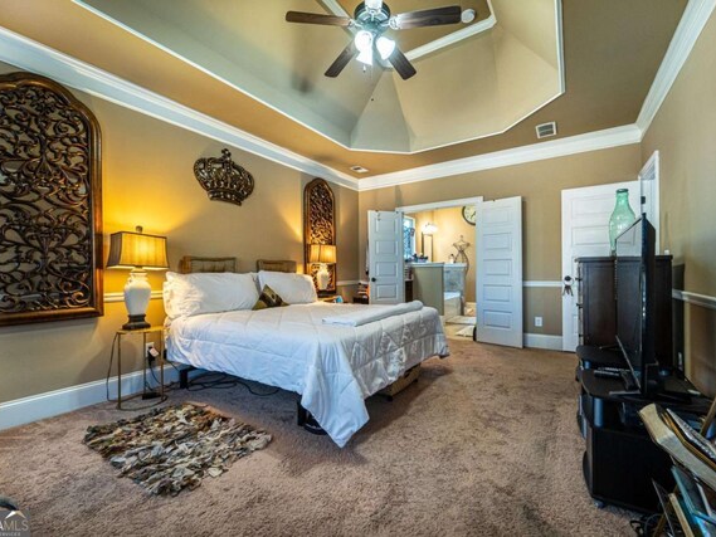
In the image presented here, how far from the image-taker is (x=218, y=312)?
3.03 m

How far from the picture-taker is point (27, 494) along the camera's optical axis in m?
1.54

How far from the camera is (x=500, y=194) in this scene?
15.3 feet

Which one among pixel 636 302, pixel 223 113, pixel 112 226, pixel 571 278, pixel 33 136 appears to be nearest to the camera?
pixel 636 302

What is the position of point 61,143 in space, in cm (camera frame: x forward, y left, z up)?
(246, 226, 95)

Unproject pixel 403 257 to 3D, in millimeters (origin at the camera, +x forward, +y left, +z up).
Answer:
(5522, -757, 187)

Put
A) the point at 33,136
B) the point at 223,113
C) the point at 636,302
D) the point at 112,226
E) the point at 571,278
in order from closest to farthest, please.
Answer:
the point at 636,302 → the point at 33,136 → the point at 112,226 → the point at 223,113 → the point at 571,278

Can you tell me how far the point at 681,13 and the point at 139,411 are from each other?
15.2 feet

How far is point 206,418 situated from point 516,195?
4450 mm

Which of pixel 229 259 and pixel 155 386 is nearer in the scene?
pixel 155 386

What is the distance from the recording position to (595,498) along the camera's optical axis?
4.84 ft

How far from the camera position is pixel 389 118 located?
4.41m

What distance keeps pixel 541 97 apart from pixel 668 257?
1.99 m

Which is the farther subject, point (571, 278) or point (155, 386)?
point (571, 278)

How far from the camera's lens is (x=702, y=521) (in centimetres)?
92

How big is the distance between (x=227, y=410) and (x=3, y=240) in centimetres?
192

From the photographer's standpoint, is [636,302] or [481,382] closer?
[636,302]

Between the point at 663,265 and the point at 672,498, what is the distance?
167cm

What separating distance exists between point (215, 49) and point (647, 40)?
10.9ft

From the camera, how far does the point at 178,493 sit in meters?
1.56

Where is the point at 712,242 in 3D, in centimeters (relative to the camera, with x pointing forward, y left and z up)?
(192, -203, 15)

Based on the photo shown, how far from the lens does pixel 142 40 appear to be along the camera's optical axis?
2.35m

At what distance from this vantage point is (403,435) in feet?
6.90
